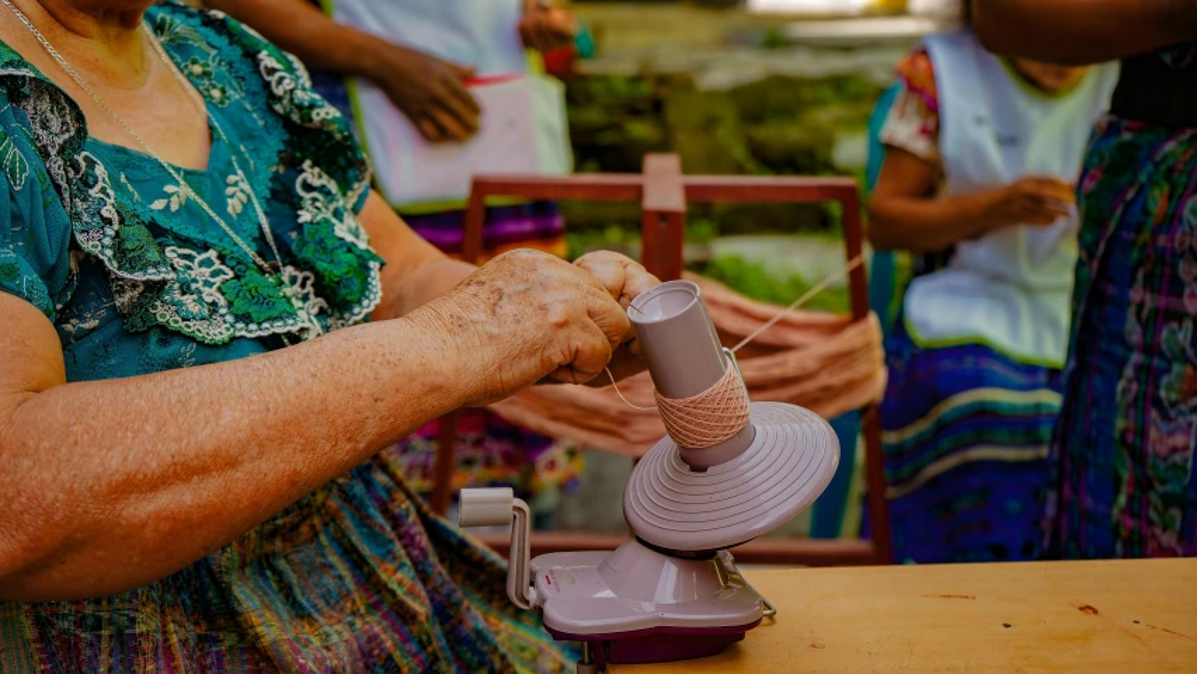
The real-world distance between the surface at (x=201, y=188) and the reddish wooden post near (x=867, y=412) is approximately seventy-five centimetres.
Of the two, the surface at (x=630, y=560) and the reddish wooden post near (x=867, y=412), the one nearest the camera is the surface at (x=630, y=560).
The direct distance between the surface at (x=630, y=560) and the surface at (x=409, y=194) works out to seventy-seven centimetres.
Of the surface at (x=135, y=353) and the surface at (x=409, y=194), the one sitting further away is the surface at (x=409, y=194).
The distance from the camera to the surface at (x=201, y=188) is one hundred thirty centimetres.
